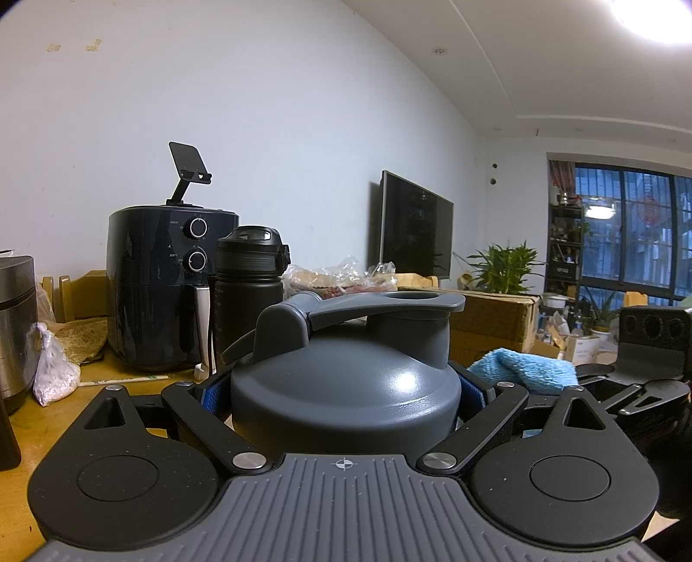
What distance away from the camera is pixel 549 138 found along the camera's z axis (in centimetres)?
255.7

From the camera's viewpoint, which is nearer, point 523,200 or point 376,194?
point 376,194

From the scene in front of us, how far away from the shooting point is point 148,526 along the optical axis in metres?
0.037

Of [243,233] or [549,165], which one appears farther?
[549,165]

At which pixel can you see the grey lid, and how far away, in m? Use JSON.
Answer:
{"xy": [346, 389], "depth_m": 0.089}

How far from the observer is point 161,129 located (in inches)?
30.21

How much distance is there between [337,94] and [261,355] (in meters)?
1.529

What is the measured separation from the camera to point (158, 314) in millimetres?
462

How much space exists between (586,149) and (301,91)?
299.9 cm

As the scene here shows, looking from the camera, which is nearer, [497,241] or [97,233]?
[97,233]

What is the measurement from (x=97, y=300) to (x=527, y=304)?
3.032 ft

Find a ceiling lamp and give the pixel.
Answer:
[657,17]

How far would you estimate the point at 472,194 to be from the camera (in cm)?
275.7

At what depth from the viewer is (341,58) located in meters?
1.285

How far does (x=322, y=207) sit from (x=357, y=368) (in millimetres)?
1311

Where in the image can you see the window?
[623,228]

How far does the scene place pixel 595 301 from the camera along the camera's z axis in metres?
2.549

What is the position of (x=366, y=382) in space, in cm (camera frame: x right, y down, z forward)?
(0.7, 2.6, 9.0)

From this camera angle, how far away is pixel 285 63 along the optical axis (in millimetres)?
1056

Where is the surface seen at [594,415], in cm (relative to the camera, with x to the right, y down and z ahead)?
(7.1, 3.5, 6.5)
